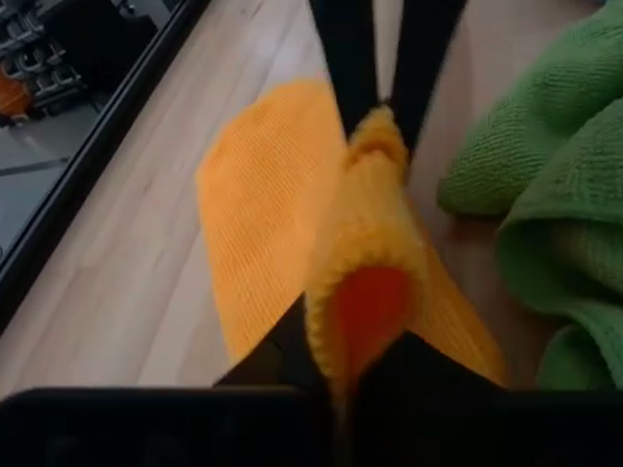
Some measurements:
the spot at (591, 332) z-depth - 4.3 inches.
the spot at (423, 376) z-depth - 2.4 inches.
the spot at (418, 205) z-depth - 7.4 inches.
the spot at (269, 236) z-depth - 7.7 inches.
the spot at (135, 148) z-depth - 12.9 inches.
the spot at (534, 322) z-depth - 5.6 inches.
